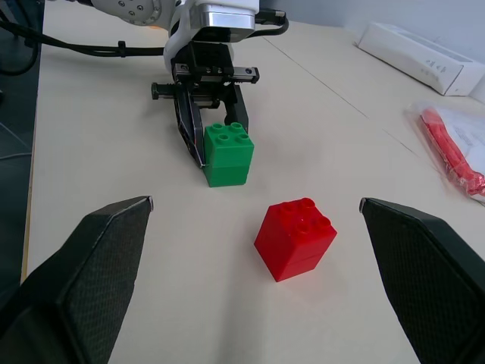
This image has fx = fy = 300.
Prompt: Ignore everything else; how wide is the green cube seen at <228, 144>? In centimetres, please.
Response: About 3.5 centimetres across.

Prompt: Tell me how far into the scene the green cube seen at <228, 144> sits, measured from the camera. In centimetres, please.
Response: It's roughly 22.0 centimetres from the lens.

